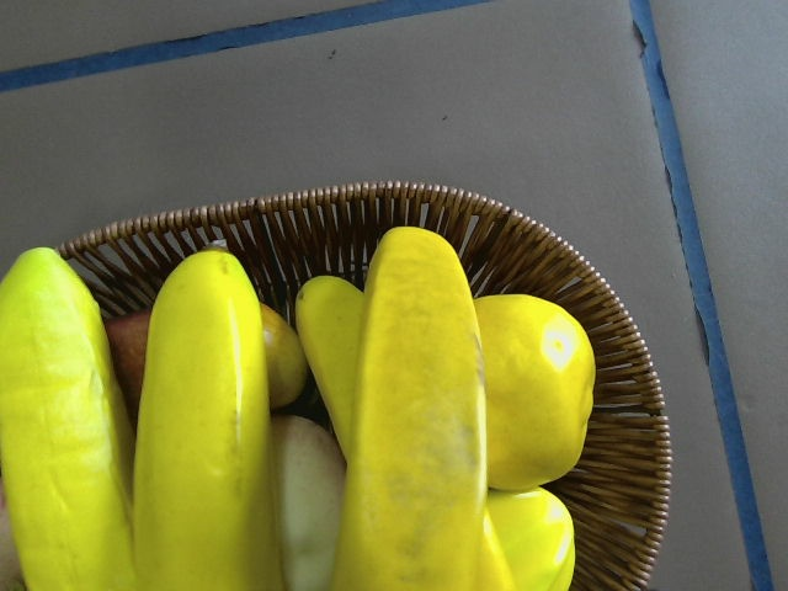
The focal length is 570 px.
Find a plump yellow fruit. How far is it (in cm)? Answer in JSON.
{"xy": [539, 369], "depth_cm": 20.7}
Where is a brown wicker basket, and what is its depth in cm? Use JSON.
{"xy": [293, 237], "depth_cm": 25.1}
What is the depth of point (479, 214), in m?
0.246
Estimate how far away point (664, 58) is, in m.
0.290
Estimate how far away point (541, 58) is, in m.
0.289
